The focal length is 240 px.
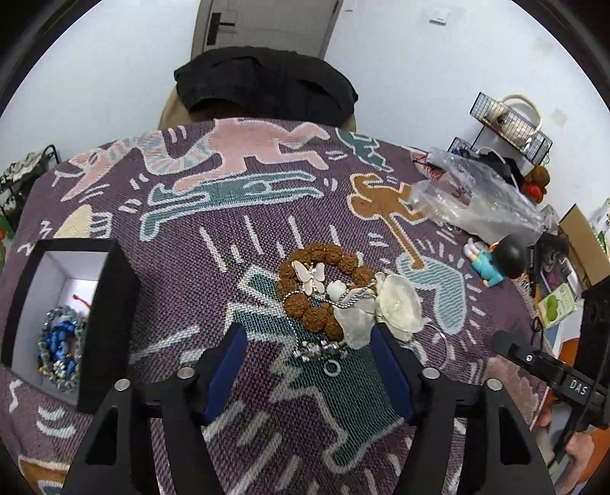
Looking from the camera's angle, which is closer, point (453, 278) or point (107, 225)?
point (107, 225)

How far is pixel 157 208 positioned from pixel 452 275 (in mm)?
364

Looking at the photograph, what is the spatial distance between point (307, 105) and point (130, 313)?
0.55m

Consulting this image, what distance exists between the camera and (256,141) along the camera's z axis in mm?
325

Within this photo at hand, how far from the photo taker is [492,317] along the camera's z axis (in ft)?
0.77

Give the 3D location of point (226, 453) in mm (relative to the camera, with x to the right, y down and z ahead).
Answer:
(-52, 123, 109)

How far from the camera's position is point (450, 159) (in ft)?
1.14

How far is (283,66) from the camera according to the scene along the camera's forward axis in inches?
16.74

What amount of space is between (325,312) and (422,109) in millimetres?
1020

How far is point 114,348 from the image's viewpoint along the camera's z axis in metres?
0.11

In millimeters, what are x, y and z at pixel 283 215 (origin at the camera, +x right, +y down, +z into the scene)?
(-25, -54, 252)

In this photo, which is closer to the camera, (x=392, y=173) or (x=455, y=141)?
(x=392, y=173)

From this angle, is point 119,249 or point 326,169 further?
point 326,169

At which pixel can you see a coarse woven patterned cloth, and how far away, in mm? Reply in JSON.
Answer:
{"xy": [267, 229], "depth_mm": 234}

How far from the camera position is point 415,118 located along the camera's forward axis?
79.6 cm

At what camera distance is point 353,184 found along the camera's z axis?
12.83 inches

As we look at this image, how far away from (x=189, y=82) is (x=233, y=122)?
0.23 m

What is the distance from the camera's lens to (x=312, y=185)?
0.30 m
